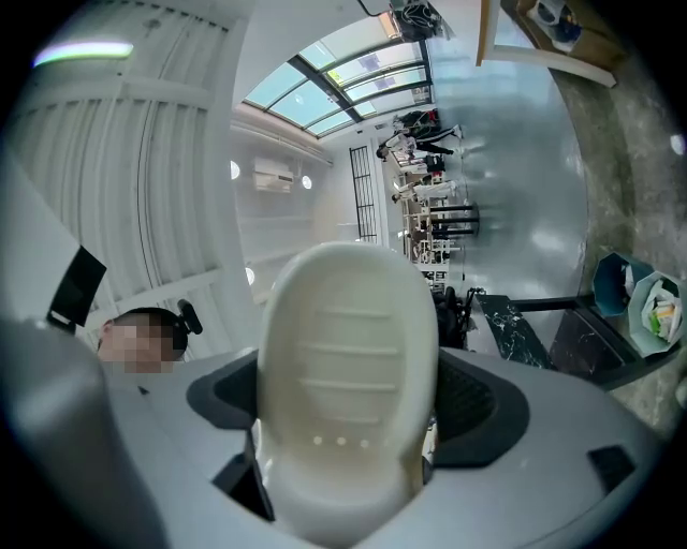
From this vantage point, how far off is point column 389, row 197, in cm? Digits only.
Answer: 633.8
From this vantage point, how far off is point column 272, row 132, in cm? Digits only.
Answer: 390.7
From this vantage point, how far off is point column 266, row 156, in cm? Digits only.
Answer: 450.1
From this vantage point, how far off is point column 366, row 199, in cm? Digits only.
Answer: 655.3
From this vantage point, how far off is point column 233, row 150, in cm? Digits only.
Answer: 350.0
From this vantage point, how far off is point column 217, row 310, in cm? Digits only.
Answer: 146.8
